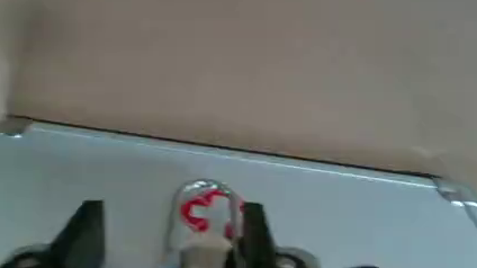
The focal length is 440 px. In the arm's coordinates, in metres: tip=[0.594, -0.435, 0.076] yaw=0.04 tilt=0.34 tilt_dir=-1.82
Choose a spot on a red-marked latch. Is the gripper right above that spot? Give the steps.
Red-marked latch: at (206, 214)
Where the gripper would land: (197, 115)
Error right in the picture ~ 0.011 m
Error up in the picture ~ -0.009 m
Picture right, in the arm's axes = (cos(yaw), sin(yaw)) = (cos(0.04), sin(0.04)) = (0.999, 0.040)
Picture up, in the arm's axes = (-sin(yaw), cos(yaw)) = (-0.040, 0.999)
Move = error right * picture right + error up * picture up = 0.011 * (0.999, 0.040) + (-0.009) * (-0.040, 0.999) = (0.011, -0.009) m
Target = tip + move = (0.594, -0.435) + (0.011, -0.009) = (0.605, -0.444) m
Length of the move = sqrt(0.011**2 + (-0.009)**2) = 0.014 m
Lined up (within 0.02 m)? 0.014 < 0.02, so yes
